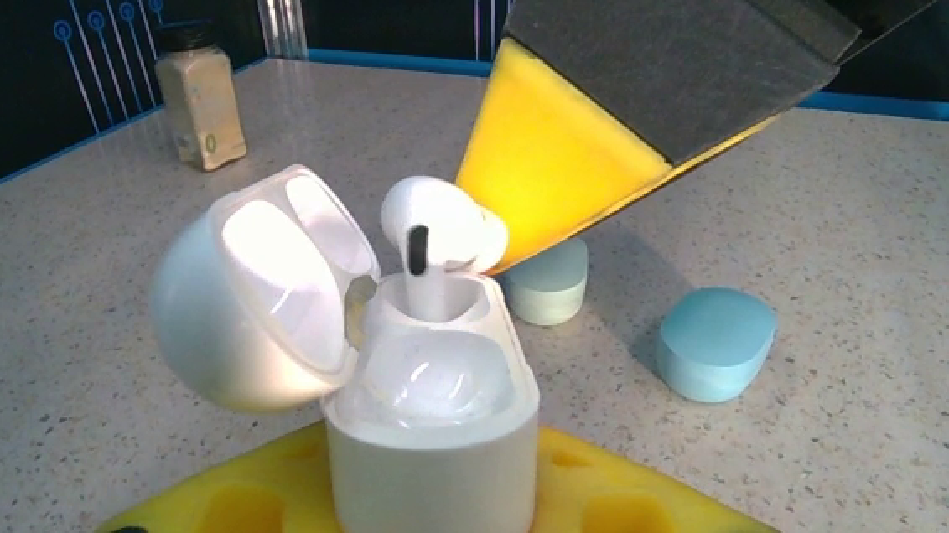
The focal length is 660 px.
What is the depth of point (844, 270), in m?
0.35
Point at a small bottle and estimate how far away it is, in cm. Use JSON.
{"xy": [191, 67], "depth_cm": 45.9}
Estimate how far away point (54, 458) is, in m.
0.27
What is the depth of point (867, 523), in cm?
22.2
